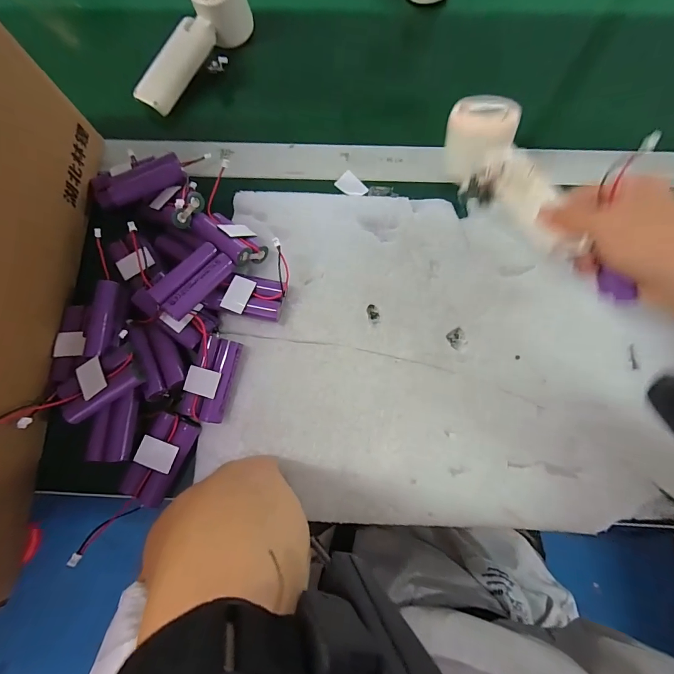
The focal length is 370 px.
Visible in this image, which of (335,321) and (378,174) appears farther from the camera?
(378,174)

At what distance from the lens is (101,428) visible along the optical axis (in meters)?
0.302

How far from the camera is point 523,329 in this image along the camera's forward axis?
32.4 cm

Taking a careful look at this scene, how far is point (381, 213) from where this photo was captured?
35.1cm

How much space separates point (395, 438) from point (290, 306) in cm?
14.1

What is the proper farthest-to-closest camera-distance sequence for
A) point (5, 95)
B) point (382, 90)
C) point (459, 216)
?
1. point (382, 90)
2. point (459, 216)
3. point (5, 95)

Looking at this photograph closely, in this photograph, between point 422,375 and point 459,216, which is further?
point 459,216

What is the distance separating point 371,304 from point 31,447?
0.964ft

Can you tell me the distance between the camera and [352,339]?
0.326 metres

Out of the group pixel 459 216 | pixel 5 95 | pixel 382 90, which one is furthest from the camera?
pixel 382 90

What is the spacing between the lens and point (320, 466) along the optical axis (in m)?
0.305

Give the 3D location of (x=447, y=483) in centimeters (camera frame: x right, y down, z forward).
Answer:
(8.5, 11.2, 29.8)

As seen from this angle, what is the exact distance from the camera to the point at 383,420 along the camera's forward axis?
0.309 meters

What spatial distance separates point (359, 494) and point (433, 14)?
0.545 m

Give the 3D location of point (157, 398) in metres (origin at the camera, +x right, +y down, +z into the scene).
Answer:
(-0.149, 0.050, 0.312)

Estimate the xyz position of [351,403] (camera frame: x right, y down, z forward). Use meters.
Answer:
(0.012, 0.054, 0.313)

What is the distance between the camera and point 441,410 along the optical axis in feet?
1.023

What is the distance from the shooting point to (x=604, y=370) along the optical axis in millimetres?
319

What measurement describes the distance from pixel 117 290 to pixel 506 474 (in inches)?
13.85

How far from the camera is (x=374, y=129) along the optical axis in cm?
51.4

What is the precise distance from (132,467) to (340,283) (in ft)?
0.741

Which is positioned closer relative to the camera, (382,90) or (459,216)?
(459,216)

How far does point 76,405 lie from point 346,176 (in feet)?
1.014
